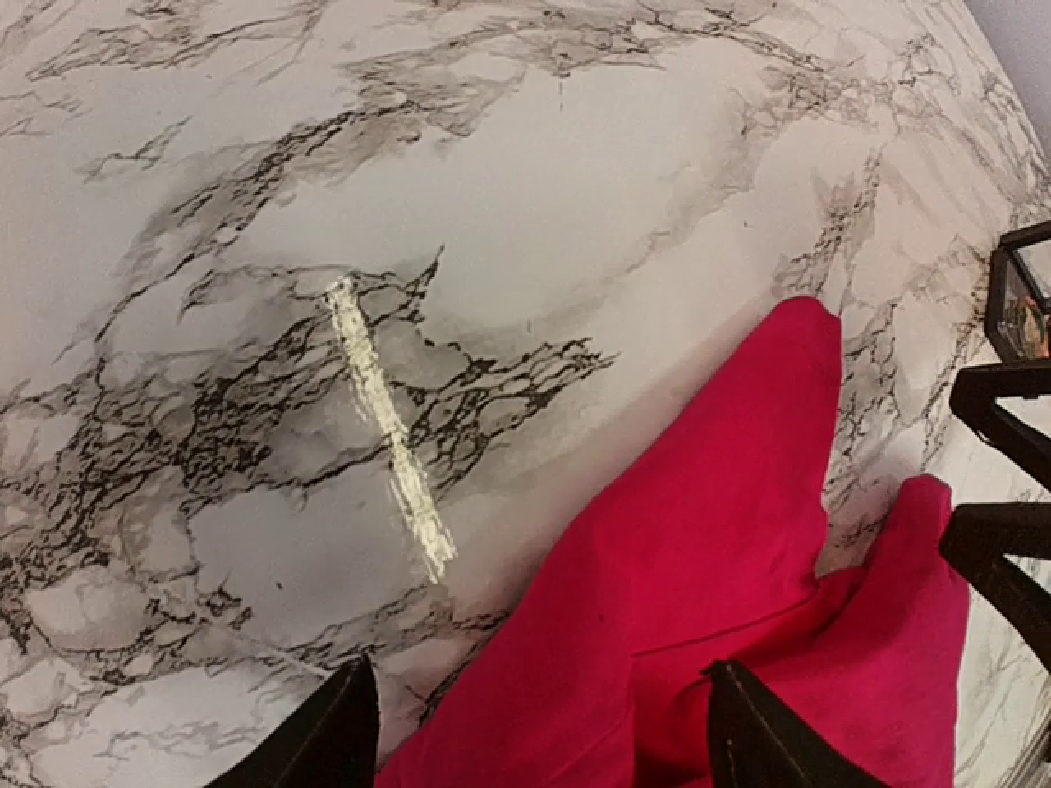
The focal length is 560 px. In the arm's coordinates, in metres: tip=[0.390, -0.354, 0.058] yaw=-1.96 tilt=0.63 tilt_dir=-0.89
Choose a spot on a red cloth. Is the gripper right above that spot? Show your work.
Red cloth: pixel (683, 570)
Where the gripper would land: (500, 649)
Gap right in the picture ≈ 0.056 m
Gap up in the picture ≈ 0.011 m
Picture right, in the arm's axes = (cos(yaw), sin(yaw)) = (cos(-1.96), sin(-1.96)) = (-0.379, -0.925)
Picture up, in the arm's axes = (-sin(yaw), cos(yaw)) = (0.925, -0.379)
Move = gap right × picture right + gap up × picture up = 0.056 × (-0.379, -0.925) + 0.011 × (0.925, -0.379) = (-0.011, -0.056) m
New position = tip + move = (0.390, -0.354) + (-0.011, -0.056) = (0.379, -0.410) m
Length of the move = √((-0.011)² + (-0.056)²) = 0.057 m
Lined up (within 0.02 m)? 0.057 ≥ 0.02, so no
